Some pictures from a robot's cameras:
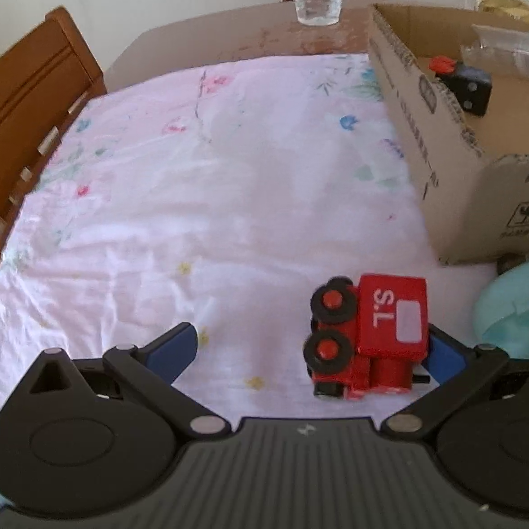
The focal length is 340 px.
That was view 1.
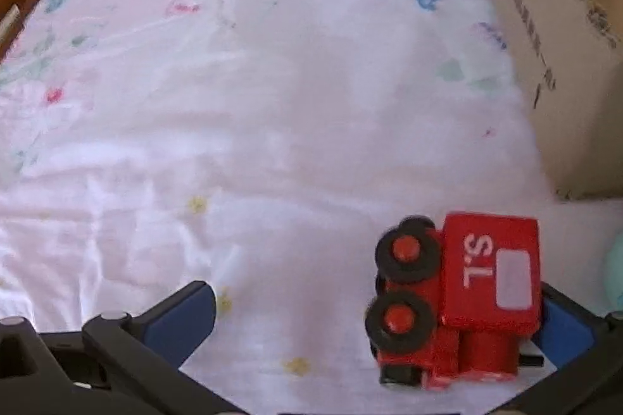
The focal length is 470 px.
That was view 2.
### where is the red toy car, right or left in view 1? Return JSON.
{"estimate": "right"}

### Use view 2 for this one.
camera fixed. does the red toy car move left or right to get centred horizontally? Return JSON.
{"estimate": "left"}

